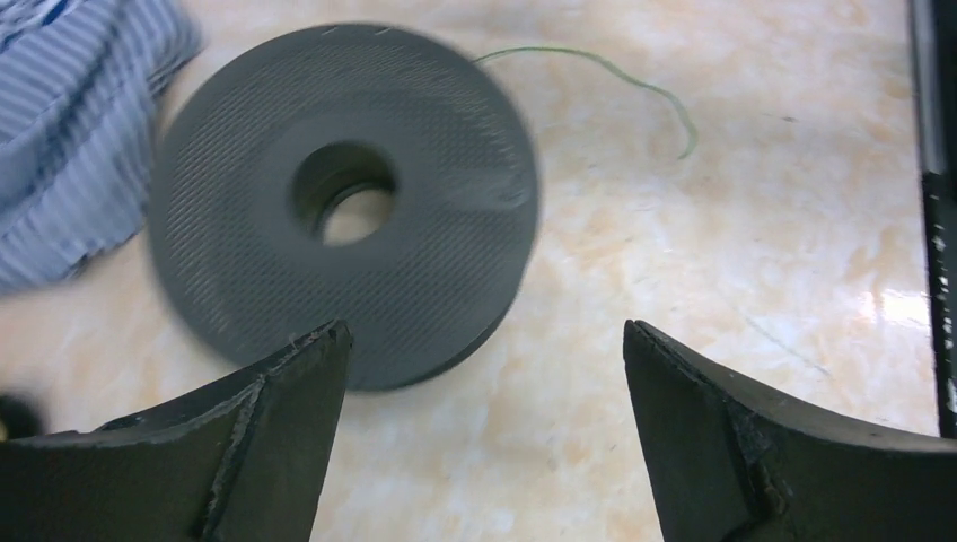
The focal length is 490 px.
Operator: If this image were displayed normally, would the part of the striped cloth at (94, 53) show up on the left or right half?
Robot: Left.
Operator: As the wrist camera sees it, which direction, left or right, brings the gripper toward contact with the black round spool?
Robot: Left.
